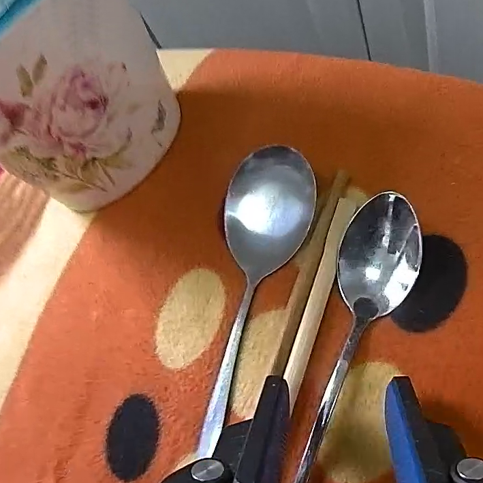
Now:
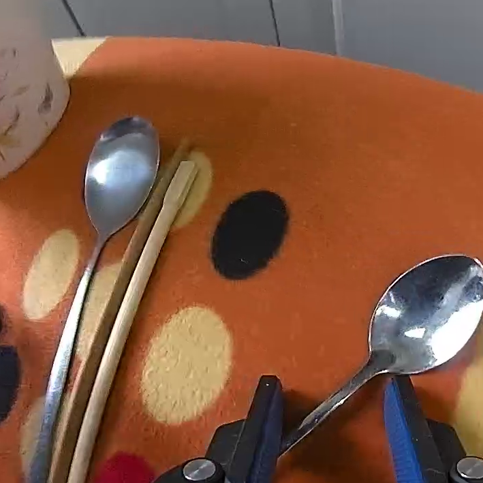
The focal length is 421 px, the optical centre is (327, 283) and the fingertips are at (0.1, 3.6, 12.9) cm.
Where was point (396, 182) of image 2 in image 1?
out of view
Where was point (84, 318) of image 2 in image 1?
[240, 370]
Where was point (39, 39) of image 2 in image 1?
[147, 52]
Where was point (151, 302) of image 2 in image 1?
[323, 355]
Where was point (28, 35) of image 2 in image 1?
[135, 47]
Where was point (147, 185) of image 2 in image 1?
[305, 224]
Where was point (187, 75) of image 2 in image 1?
[311, 94]
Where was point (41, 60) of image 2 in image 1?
[150, 75]
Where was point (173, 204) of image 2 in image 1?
[337, 246]
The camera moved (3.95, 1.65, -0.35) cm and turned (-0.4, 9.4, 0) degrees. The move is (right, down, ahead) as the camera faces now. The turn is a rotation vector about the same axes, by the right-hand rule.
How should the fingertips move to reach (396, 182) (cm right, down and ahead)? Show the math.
Match in image 1: out of view, so can't triangulate
Estimated depth ≈ 15.6 cm
Right of the camera ≈ 2.6 cm
Down from the camera ≈ -3.9 cm
Offset = (right, down, depth) - fingertips = (2.6, -3.9, 15.6) - (0.1, 3.6, 12.9) = (2.5, -7.5, 2.7) cm
Between the fingers? no
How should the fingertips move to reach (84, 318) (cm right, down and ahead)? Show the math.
Match in image 1: (240, 370)
Lens distortion: too large to triangulate
Estimated depth ≈ 14.4 cm
Right of the camera ≈ -9.4 cm
Down from the camera ≈ 1.3 cm
Offset = (right, down, depth) - fingertips = (-9.4, 1.3, 14.4) - (0.1, 3.6, 12.9) = (-9.5, -2.3, 1.5) cm
Between the fingers? no
